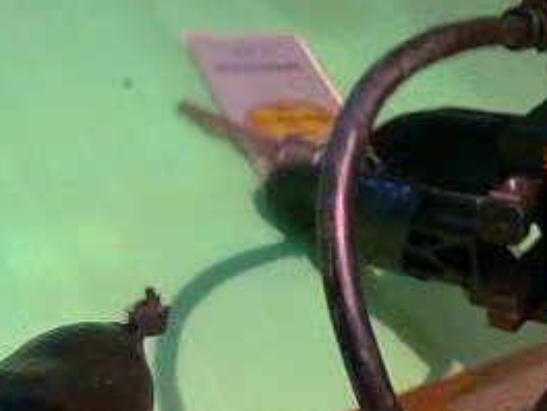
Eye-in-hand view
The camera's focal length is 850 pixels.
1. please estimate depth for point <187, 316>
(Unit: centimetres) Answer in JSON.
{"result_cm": 24.1}
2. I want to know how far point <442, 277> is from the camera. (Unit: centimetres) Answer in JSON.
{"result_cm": 23.9}
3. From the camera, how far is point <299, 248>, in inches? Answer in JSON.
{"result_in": 10.7}
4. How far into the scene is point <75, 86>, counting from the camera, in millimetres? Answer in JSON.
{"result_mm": 288}
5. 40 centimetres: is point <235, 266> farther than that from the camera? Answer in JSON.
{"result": false}
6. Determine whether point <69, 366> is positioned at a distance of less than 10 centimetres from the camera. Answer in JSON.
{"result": true}
